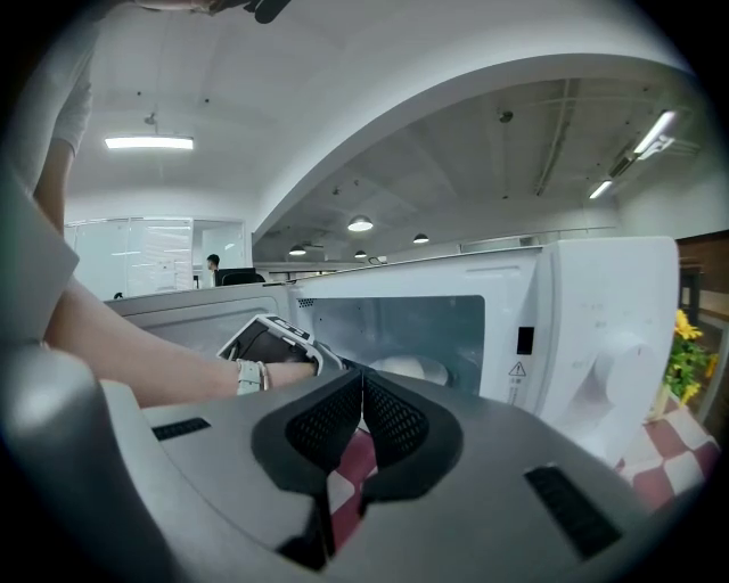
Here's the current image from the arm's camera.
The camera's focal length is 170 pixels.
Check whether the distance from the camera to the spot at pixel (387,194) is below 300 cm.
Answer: No
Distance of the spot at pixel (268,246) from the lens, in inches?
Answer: ~217 in
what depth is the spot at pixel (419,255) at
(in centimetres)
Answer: ~701 cm
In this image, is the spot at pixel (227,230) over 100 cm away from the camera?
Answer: Yes
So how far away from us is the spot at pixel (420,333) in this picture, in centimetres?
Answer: ~43 cm
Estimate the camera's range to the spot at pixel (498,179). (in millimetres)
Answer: ~3468 mm
